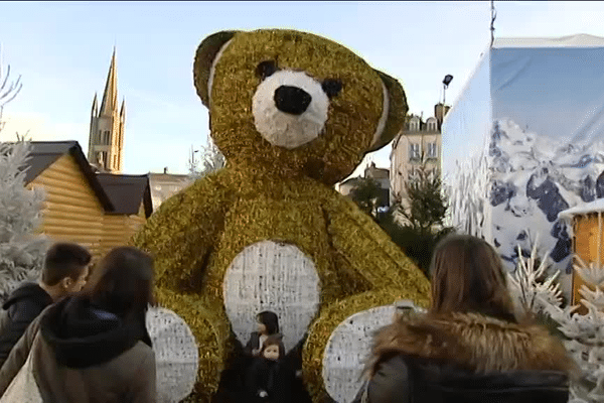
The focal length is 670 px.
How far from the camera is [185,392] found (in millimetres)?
3244

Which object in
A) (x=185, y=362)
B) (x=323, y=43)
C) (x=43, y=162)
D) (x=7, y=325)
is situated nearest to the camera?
(x=7, y=325)

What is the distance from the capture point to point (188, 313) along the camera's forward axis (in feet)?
11.1

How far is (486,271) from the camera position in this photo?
1668mm

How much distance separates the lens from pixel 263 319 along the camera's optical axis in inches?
133

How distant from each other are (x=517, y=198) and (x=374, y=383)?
9.55m

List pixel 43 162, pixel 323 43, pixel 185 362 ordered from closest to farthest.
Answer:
1. pixel 185 362
2. pixel 323 43
3. pixel 43 162

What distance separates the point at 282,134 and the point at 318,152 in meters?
0.27

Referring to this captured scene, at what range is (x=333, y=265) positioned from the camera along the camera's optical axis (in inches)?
149

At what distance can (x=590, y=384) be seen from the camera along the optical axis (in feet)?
13.4

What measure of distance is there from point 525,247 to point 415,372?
9.47 meters

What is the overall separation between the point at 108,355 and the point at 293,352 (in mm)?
1843

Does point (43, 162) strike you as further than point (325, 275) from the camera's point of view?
Yes

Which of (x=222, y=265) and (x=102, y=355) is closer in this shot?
(x=102, y=355)

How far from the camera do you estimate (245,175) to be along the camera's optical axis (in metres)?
3.85

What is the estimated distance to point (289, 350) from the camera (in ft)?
11.7

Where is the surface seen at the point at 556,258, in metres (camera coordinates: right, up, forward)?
(3.99, -0.89, 10.54)

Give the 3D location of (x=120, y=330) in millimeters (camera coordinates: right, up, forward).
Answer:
(-494, -352, 1826)

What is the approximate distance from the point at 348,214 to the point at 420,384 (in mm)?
2372

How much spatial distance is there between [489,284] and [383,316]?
1.75m

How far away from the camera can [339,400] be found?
326 cm

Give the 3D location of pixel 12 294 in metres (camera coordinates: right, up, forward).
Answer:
(-1.06, -0.34, 2.47)

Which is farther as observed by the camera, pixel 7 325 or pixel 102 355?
pixel 7 325
